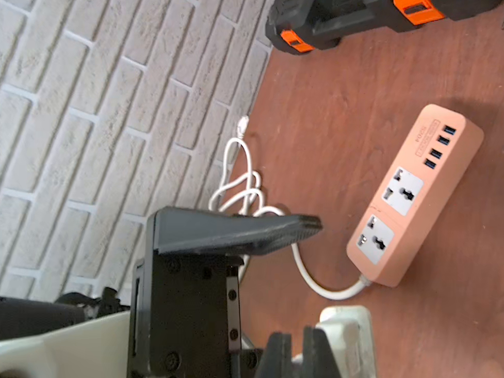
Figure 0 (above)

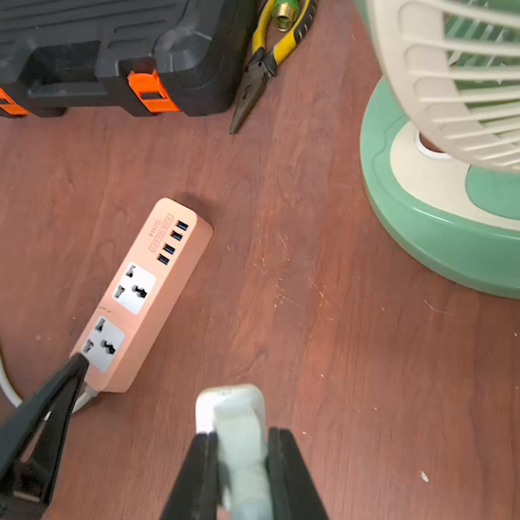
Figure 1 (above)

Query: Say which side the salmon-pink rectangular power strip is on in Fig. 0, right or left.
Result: right
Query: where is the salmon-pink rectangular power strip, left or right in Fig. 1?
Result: left
